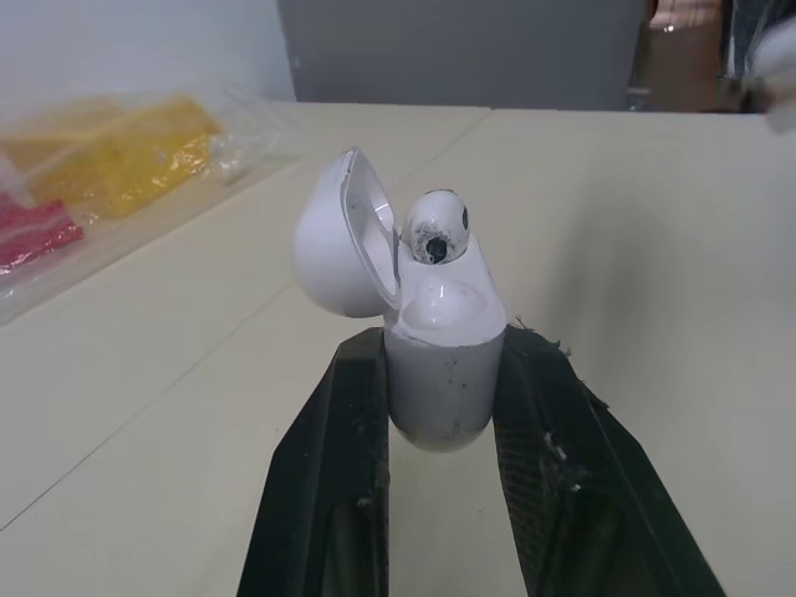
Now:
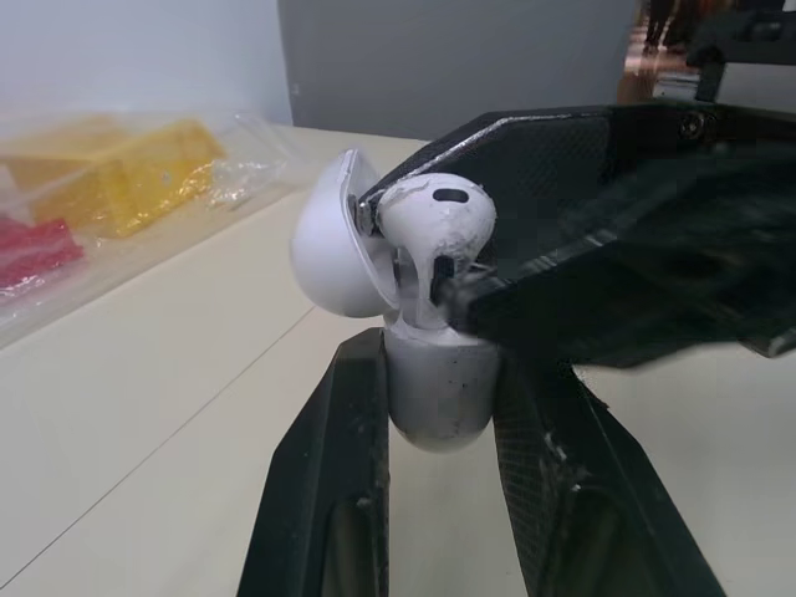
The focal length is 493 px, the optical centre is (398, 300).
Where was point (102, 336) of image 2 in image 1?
[93, 308]
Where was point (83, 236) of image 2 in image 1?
[77, 214]
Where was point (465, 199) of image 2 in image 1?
moved
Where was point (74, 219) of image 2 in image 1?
[67, 197]
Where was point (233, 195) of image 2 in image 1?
[225, 167]
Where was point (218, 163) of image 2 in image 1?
[209, 137]
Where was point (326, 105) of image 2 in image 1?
[327, 77]
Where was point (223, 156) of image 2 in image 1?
[215, 129]
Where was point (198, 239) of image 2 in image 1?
[191, 213]
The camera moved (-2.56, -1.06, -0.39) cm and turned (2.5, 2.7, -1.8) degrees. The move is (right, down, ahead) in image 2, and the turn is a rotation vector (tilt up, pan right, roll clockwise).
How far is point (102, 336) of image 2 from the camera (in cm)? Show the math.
In image 1: (93, 308)
Lens distortion: small
With the camera's turn undone = (93, 308) rotated by (-2.5, -2.7, 1.8) degrees = (59, 320)
Shift in x = 59 - 102 = -43 px
Pixels from centre = 59 - 398 = -339 px
Depth = (focal length · move right - pixels from centre · move ahead) / shift = (493 · (-2.56) - (-339) · (-0.39)) / (-43) = (-1262.08 - 132.21) / (-43) = -1394.29 / (-43) = 32.4 cm
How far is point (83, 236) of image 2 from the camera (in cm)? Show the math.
In image 1: (77, 214)
Lens distortion: small
With the camera's turn undone = (77, 214) rotated by (-2.5, -2.7, 1.8) degrees = (48, 223)
Shift in x = 48 - 83 = -35 px
Pixels from centre = 48 - 398 = -350 px
Depth = (focal length · move right - pixels from centre · move ahead) / shift = (493 · (-2.56) - (-350) · (-0.39)) / (-35) = (-1262.08 - 136.5) / (-35) = -1398.58 / (-35) = 40.0 cm
